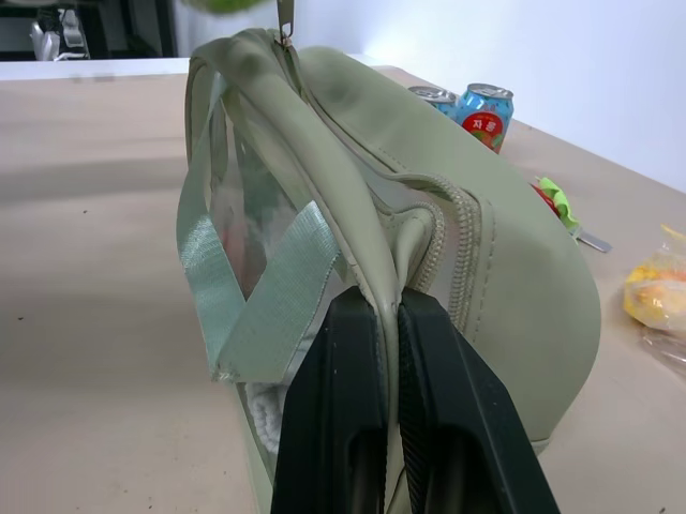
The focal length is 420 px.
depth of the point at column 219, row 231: 228 mm
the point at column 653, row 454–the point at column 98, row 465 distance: 283 mm
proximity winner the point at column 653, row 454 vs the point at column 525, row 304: the point at column 525, row 304
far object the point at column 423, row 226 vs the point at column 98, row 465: the point at column 98, row 465
